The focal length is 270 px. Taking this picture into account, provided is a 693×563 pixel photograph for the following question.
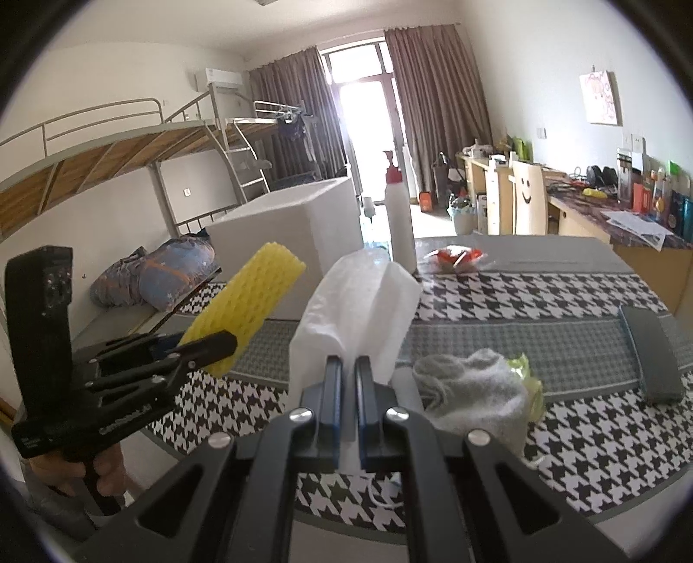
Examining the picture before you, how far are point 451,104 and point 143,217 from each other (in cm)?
387.3

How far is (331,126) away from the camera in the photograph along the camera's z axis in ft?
10.492

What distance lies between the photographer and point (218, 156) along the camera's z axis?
9.237ft

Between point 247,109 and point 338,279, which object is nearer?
point 338,279

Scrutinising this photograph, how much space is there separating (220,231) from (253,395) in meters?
0.216

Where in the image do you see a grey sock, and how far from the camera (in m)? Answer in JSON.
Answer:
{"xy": [472, 390], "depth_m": 0.170}

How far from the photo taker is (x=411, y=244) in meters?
0.390

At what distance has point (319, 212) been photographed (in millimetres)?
298

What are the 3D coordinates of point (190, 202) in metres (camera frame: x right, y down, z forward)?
(-1.748, -1.036, 2.478)

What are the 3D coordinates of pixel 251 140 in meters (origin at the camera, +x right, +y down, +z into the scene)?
(-1.322, -2.144, 3.060)

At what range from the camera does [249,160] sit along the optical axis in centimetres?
192.2

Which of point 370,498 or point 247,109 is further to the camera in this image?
point 247,109

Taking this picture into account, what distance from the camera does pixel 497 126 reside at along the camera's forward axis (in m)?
2.388

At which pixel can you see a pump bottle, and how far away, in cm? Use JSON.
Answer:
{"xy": [399, 221], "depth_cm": 37.3}

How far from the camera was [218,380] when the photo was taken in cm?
29.3

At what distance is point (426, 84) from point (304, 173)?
2201 mm

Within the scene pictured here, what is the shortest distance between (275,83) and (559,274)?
435.0cm

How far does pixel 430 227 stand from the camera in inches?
106.61

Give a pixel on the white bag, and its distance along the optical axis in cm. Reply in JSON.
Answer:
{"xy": [360, 308], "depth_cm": 13.2}

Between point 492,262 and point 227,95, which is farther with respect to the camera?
point 227,95
